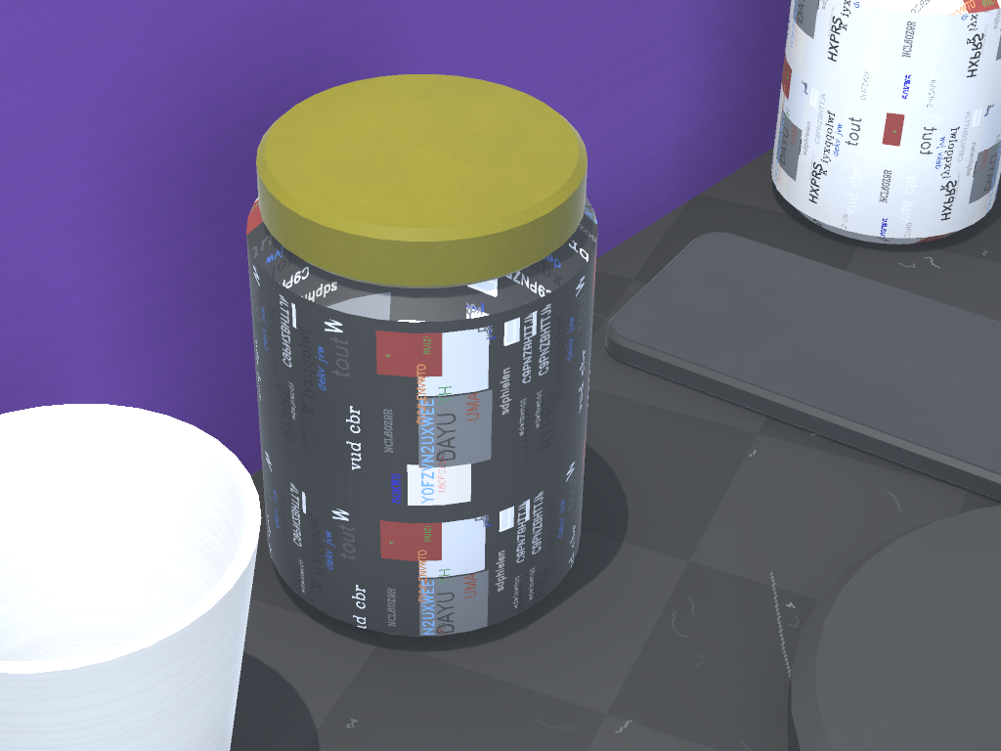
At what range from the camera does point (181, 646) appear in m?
0.36

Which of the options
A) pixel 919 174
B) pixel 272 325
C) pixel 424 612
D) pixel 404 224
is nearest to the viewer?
pixel 404 224

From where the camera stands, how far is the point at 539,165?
419 millimetres

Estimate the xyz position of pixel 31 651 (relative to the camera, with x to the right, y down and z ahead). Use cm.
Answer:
(-10.5, 6.2, 43.0)

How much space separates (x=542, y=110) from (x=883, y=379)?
0.16 meters

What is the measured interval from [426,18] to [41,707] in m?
0.22

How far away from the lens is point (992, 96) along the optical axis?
1.929 feet

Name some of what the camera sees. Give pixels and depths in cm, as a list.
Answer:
- jar (422, 349): 40.9 cm

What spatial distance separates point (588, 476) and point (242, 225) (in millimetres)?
118

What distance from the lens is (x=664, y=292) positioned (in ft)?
1.89

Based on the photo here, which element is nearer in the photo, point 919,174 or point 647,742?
point 647,742

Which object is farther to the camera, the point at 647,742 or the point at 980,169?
the point at 980,169

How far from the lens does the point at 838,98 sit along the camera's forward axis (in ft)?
1.94

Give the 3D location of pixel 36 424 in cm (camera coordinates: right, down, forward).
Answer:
(-9.9, 1.1, 40.8)

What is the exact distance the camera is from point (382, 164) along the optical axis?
1.372ft

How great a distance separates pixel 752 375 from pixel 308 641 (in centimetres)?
15.6

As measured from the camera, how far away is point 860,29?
57.4cm

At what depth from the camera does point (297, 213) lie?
1.328 feet
